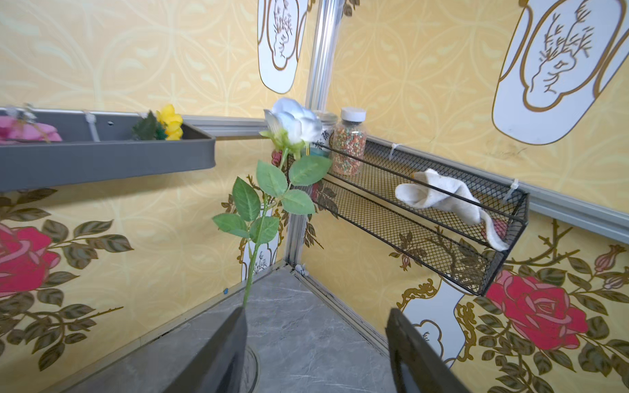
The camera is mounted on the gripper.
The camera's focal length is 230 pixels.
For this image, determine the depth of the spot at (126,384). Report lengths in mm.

Depth: 392 millimetres.

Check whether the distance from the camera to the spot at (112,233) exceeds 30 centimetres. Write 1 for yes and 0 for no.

1

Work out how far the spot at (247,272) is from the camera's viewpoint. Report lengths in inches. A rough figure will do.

Roughly 26 inches.

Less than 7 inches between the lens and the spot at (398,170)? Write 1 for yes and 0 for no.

0

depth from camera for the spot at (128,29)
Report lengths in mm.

Roughly 306 millimetres.

